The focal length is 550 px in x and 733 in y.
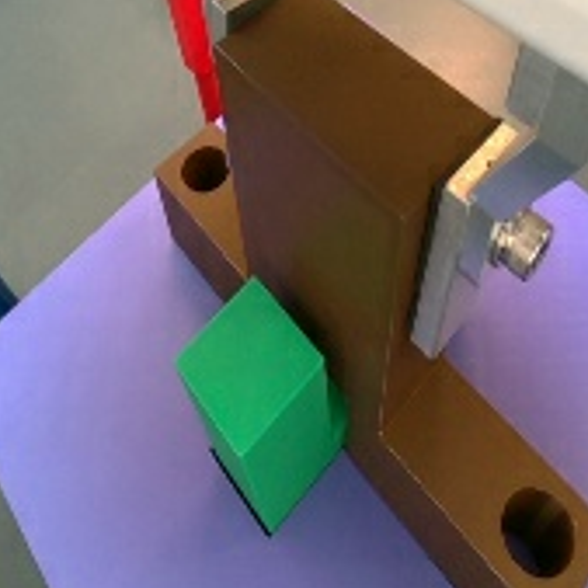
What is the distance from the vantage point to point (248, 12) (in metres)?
0.144

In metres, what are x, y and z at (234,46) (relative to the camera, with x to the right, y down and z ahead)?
(-0.015, -0.046, 0.140)

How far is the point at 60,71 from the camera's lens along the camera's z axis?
383mm

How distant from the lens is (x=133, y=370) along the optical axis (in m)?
0.215

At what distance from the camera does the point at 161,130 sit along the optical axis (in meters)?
0.348

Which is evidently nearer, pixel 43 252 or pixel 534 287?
pixel 534 287

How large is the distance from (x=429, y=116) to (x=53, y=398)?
6.50 inches

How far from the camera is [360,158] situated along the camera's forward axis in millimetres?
118

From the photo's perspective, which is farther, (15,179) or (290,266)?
(15,179)

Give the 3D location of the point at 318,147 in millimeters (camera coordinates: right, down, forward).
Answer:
(6, -24, 123)

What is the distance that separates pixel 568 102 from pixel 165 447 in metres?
0.159

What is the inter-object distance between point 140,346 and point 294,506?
81mm

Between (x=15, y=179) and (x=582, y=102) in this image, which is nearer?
(x=582, y=102)

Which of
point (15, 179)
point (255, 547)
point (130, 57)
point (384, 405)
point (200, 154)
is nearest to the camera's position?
point (384, 405)

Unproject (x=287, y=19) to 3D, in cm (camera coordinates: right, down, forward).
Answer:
(-0.2, -5.3, 14.4)

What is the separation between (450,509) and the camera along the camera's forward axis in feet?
0.515

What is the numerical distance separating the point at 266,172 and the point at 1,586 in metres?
0.197

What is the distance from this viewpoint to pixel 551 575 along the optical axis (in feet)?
0.509

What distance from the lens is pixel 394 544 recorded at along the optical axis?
0.581ft

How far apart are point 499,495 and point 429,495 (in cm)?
2.1

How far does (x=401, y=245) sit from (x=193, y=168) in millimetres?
140

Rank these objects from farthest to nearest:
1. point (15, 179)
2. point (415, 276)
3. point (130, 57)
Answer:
point (130, 57) > point (15, 179) > point (415, 276)

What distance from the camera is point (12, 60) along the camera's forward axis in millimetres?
394
